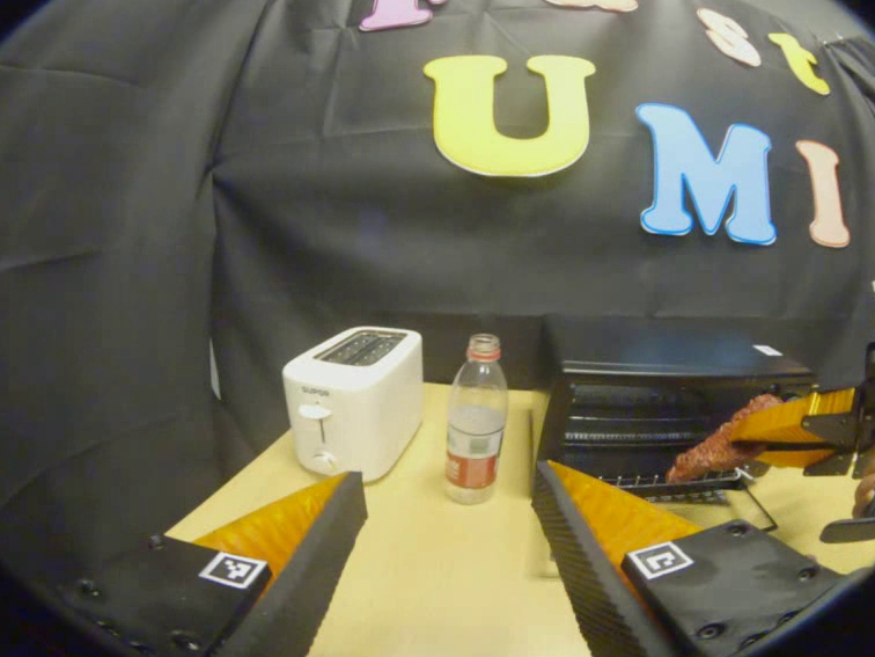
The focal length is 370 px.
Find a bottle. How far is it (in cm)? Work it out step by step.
Location: (476, 420)
Opposite edges: (447, 417), (508, 420)
Apparent size = sqrt((508 - 447)^2 + (420 - 417)^2) = 61 px
True size ≈ 6.4 cm
Depth = focal length * true size / apparent size = 370 * 6.4 / 61 = 38.8 cm
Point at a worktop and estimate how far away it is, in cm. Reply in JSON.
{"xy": [435, 579], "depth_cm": 27.0}
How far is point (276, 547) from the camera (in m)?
0.078
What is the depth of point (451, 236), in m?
0.707
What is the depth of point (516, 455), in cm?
50.3
